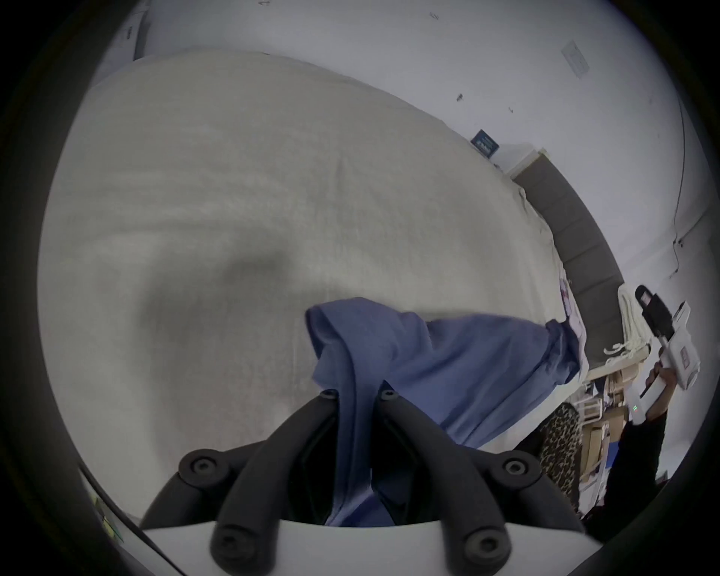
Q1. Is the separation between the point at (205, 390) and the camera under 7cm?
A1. no

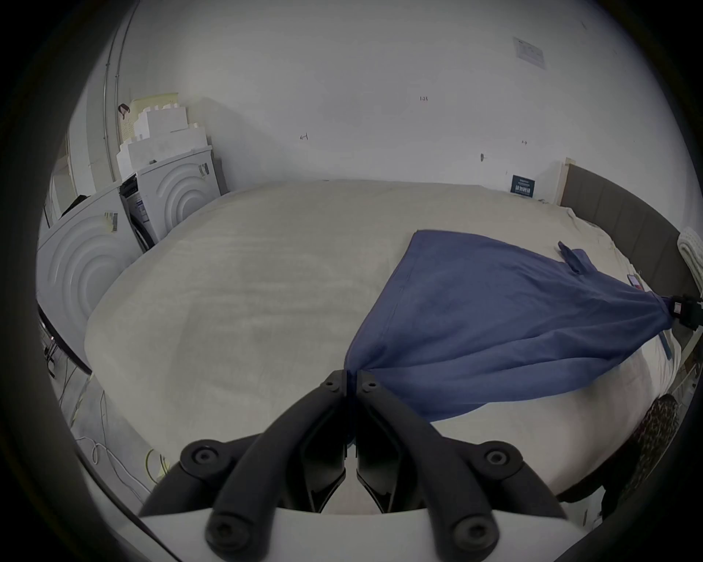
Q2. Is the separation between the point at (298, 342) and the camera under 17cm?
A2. no

